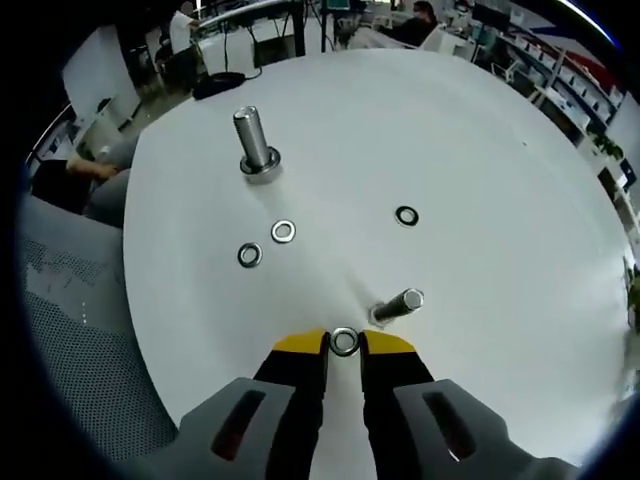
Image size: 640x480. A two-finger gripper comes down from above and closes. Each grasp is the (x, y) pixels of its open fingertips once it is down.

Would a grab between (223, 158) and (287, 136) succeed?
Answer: Yes

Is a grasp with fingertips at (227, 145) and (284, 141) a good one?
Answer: Yes

